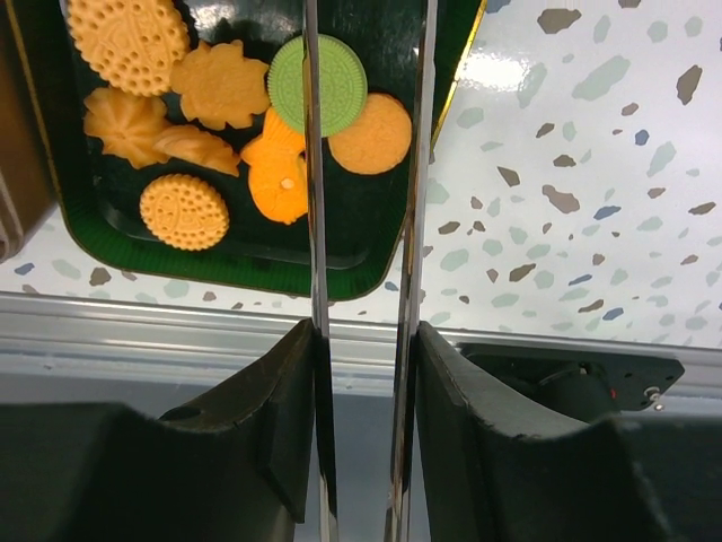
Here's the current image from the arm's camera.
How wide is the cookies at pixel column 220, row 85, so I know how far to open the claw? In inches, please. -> 1.6 inches
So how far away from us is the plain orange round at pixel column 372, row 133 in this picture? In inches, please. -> 8.8 inches
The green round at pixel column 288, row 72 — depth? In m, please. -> 0.197 metres
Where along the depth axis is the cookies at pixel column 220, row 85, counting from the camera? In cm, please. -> 19.5 centimetres
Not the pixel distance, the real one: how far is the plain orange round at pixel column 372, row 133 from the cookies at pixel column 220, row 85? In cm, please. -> 7.4 centimetres
